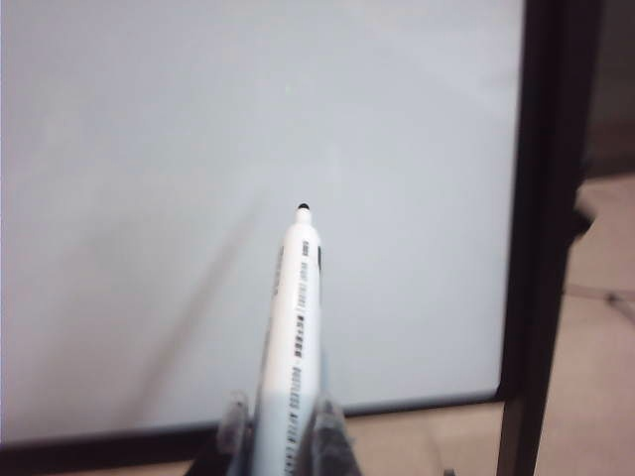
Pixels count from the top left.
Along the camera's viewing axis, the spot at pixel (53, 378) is 38.4cm out.
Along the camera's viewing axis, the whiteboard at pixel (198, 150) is 28.8cm out.
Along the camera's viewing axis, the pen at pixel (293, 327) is 12.3cm out.
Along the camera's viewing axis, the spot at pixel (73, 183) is 29.8cm out.
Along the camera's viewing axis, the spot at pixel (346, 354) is 37.8cm out.
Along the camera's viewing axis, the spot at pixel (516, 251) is 32.2cm out.
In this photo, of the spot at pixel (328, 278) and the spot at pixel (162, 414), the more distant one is the spot at pixel (162, 414).
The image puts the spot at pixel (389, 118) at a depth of 28.0cm.
